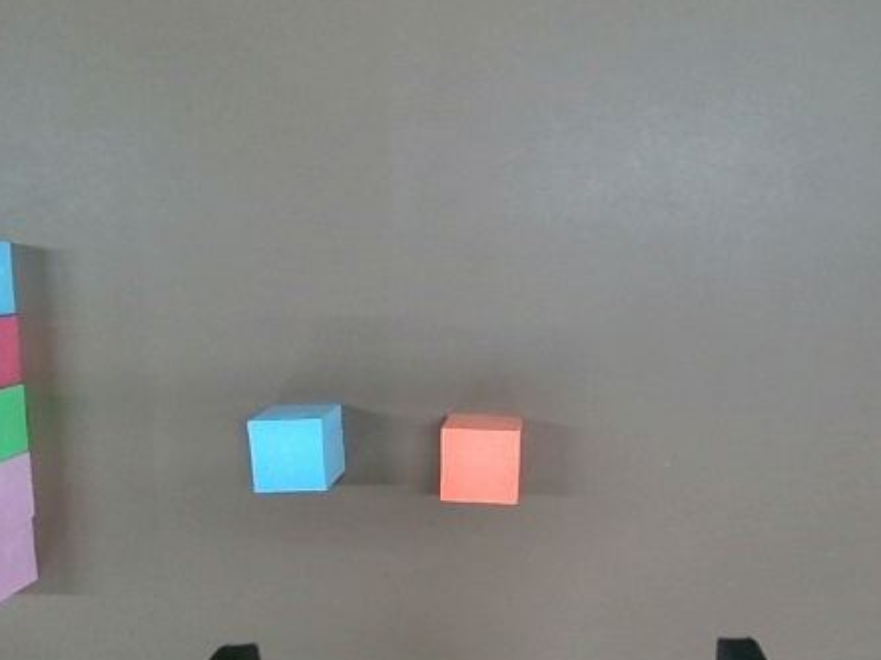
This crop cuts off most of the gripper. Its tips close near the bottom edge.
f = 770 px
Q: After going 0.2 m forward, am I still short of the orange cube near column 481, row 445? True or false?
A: True.
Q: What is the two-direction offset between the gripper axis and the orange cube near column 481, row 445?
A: The in-plane displacement from the gripper axis to the orange cube near column 481, row 445 amounts to 32 mm left and 47 mm down.
